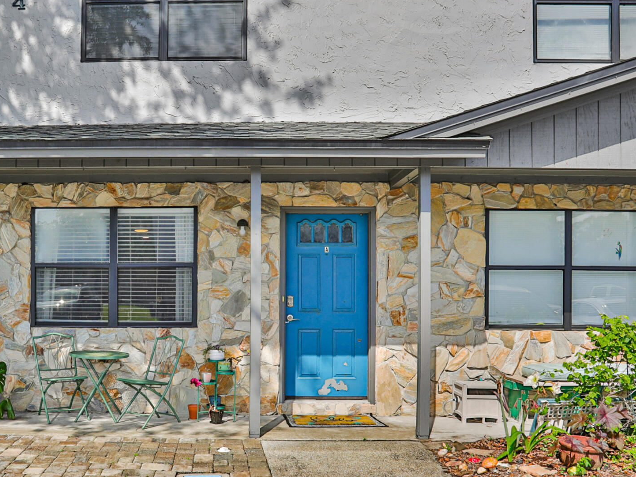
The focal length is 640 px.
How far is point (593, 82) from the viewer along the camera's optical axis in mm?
6675

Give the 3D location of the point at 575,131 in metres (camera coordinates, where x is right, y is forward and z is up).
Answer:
(2.37, 6.85, 0.98)

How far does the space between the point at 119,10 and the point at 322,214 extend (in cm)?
346

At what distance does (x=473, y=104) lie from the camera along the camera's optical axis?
822 cm

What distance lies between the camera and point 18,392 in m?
6.94

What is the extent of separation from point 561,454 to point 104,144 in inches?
188

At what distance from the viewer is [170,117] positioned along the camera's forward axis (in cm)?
763

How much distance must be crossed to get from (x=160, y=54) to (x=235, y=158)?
2207mm

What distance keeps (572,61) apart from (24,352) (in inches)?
287

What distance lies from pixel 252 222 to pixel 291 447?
86.6 inches

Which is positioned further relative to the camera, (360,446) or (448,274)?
(448,274)

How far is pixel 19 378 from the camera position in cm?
696

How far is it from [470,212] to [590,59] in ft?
7.71

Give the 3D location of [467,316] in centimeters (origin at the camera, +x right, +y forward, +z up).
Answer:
(165, 777, -92)

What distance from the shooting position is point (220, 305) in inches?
291

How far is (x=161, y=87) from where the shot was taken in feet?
25.2

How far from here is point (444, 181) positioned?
776 centimetres

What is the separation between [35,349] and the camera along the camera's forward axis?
6977mm

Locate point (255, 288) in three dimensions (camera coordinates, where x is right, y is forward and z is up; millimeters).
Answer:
(-646, 6383, -500)

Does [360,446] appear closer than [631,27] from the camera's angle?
Yes

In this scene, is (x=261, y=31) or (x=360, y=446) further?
(x=261, y=31)
